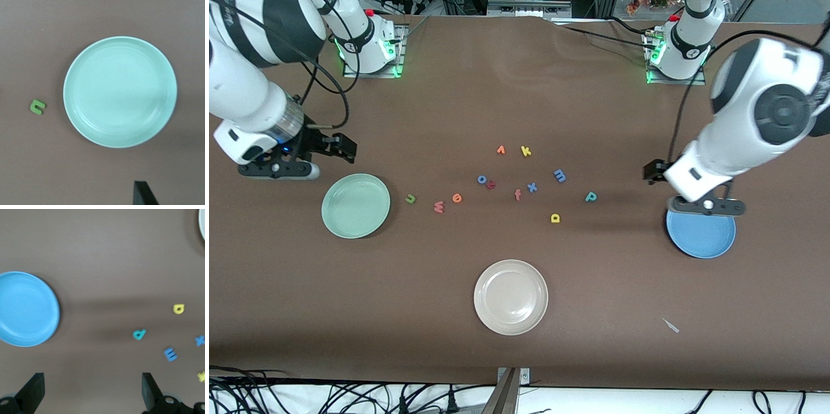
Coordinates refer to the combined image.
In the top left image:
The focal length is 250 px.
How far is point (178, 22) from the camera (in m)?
0.43
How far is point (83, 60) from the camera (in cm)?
43.6
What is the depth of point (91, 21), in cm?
43.6
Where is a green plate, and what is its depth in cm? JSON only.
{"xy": [120, 91], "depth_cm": 45.5}
